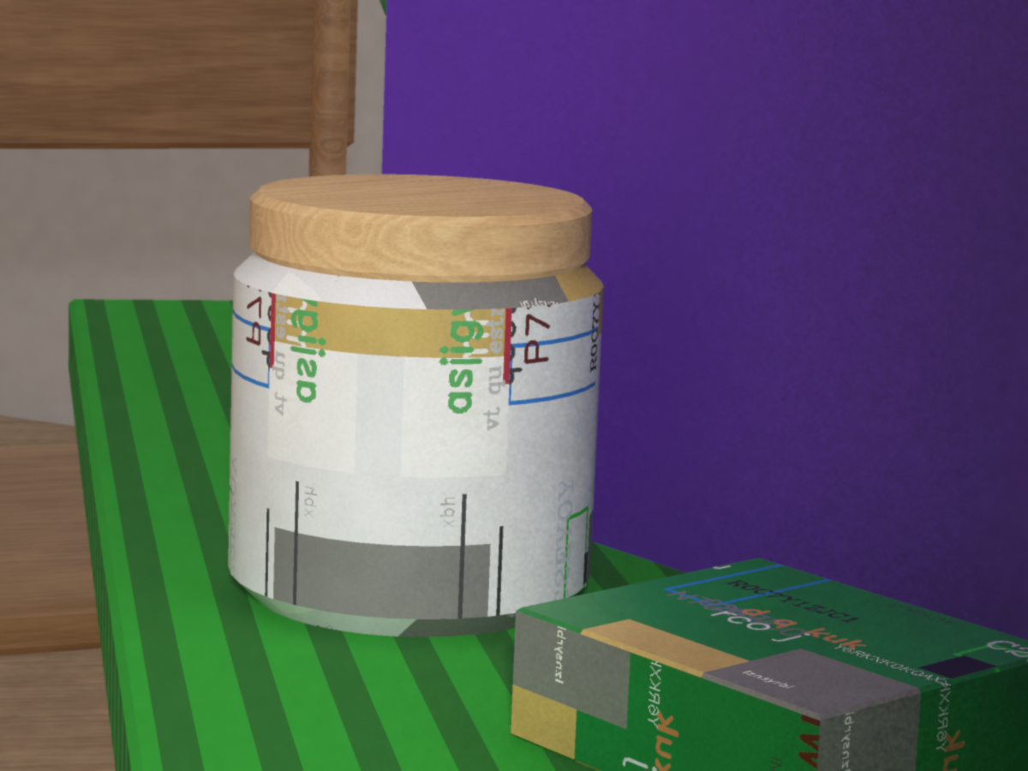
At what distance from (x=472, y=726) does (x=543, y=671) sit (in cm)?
2.5

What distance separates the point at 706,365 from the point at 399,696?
0.14 metres

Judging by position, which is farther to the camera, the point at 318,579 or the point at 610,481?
the point at 610,481

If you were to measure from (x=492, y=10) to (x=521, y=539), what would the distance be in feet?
0.56

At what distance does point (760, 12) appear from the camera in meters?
0.62

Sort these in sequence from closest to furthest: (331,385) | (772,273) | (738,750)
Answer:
1. (738,750)
2. (331,385)
3. (772,273)

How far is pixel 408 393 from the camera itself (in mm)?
577

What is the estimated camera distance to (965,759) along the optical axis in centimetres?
49.3

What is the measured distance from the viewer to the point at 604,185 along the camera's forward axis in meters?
0.67

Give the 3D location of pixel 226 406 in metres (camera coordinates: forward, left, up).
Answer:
(0.835, 0.093, -0.007)

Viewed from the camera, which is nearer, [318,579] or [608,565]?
[318,579]

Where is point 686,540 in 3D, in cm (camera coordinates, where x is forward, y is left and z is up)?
(65.7, -4.4, -3.9)

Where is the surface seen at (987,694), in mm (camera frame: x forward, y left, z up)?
(494, -90, -59)

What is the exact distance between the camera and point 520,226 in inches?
22.85

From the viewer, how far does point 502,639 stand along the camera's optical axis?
0.59 metres

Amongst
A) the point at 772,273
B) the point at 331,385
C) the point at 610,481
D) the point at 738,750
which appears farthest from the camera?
the point at 610,481

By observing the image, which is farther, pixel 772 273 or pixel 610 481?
pixel 610 481

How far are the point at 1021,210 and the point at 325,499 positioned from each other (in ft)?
0.55

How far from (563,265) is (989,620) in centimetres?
12.5

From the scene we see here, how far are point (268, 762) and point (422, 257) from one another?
12.5 cm

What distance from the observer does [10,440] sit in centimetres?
396.8

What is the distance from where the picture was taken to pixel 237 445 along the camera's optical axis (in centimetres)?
60.8

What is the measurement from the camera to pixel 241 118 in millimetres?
1904
